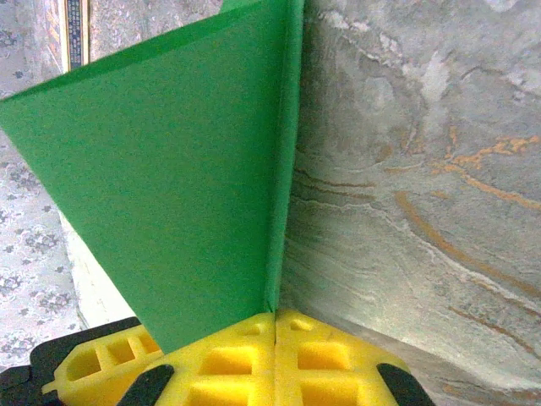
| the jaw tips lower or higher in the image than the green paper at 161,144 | lower |
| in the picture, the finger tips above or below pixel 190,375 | above |
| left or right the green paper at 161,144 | left |
